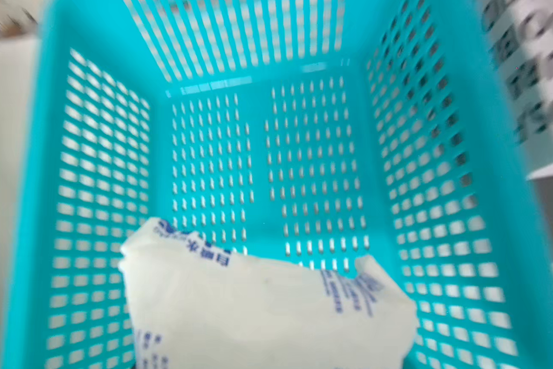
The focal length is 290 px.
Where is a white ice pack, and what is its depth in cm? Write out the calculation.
Location: (245, 332)
Edges: (135, 336), (414, 336)
Size in the image = 414 - 135 = 279 px
Physical size ≈ 6.3 cm
Distance = focal length * physical size / size in the image = 290 * 6.3 / 279 = 6.5 cm
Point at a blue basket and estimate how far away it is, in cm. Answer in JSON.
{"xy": [271, 100], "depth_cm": 26.9}
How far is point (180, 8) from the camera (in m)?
0.215
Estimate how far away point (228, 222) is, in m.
0.251
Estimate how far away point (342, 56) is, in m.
0.259
